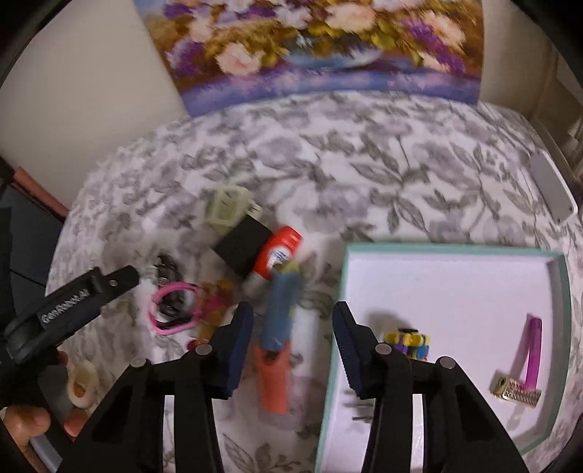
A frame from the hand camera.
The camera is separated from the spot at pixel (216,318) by 16.1 centimetres.
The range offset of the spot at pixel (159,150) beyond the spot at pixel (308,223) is 14.4 centimetres.
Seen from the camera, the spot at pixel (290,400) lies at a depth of 16.5 centimetres.
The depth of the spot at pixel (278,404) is 15.2 centimetres.
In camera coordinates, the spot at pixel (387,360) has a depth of 6.3 centimetres.
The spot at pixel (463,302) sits 15.7 centimetres from the camera.
